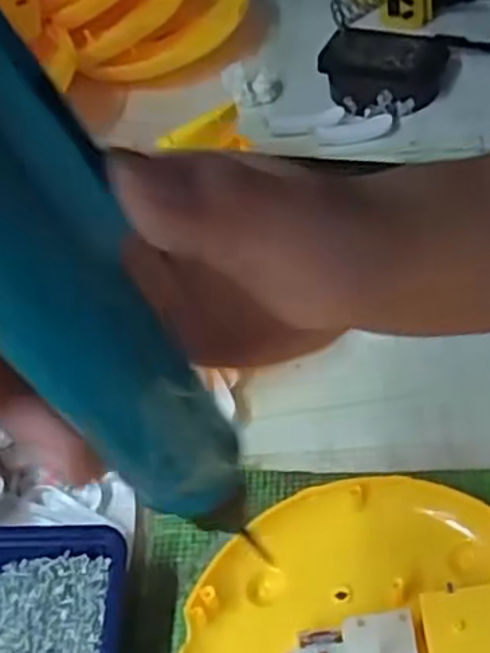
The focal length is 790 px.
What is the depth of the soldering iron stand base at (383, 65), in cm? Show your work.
Edges: (316, 64), (445, 78)
Real size ≈ 11.3 cm
Apparent size = √((445 − 316)² + (78 − 64)²) = 130 px
Distance = focal length × real size ÷ apparent size = 790 × 11.3 ÷ 130 = 68.7 cm
